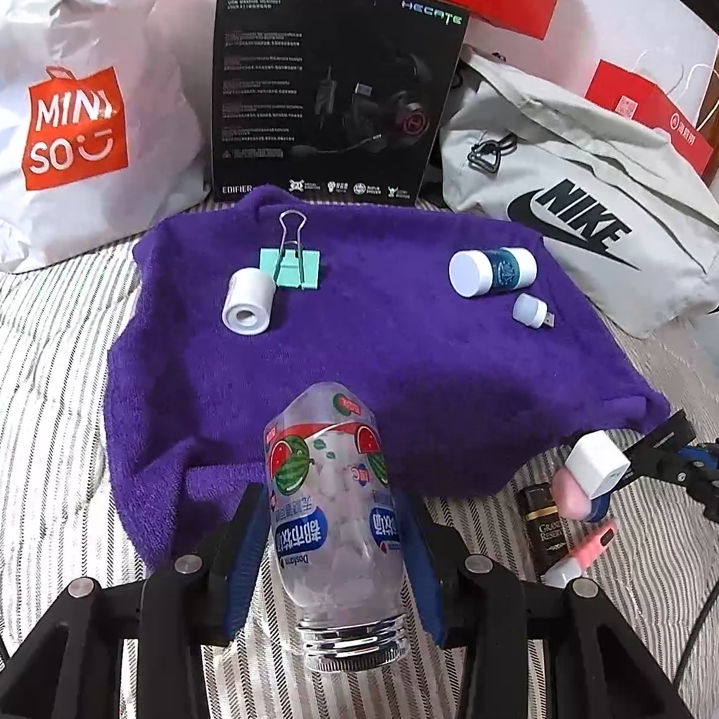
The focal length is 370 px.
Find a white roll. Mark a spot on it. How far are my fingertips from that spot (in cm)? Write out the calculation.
Where the fingertips would meet: at (331, 496), depth ≈ 13.1 cm
White roll: at (248, 302), depth ≈ 20.2 cm
Ahead = object depth - fingertip depth = 20.2 - 13.1 = 7.1 cm
Right of the fingertips ≈ -4.8 cm
Down from the fingertips ≈ -9.0 cm
Distance = √(ahead² + right² + down²) = √(7.1² + (-4.8)² + (-9.0)²) = 12.4 cm
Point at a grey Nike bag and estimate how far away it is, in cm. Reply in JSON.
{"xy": [591, 217], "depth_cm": 25.2}
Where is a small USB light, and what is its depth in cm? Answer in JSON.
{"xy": [531, 311], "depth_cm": 25.0}
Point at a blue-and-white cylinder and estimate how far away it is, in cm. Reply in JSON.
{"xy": [495, 272], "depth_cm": 24.9}
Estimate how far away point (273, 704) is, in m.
0.12
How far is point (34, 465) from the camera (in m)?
0.16
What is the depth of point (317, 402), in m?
0.10
